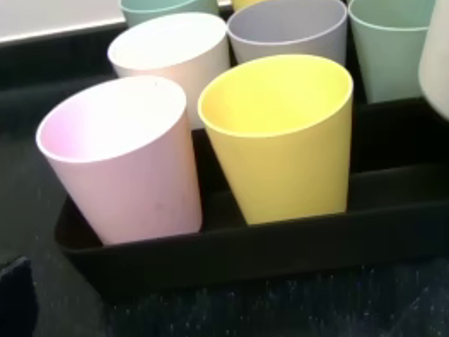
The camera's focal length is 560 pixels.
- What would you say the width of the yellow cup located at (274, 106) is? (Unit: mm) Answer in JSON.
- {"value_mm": 67}
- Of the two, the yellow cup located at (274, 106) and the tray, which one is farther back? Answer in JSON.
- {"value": "yellow cup"}
